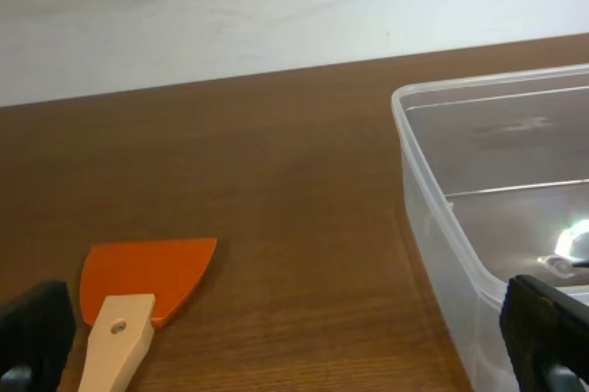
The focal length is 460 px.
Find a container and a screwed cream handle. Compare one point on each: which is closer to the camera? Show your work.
Container: at (571, 160), depth ≈ 35.1 cm
Screwed cream handle: at (119, 338), depth ≈ 27.0 cm
Depths: 27.0 < 35.1
Answer: screwed cream handle
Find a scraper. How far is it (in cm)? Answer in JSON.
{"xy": [142, 275], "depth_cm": 31.3}
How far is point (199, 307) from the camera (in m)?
0.30
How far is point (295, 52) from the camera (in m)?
0.61
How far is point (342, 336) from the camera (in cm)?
27.3
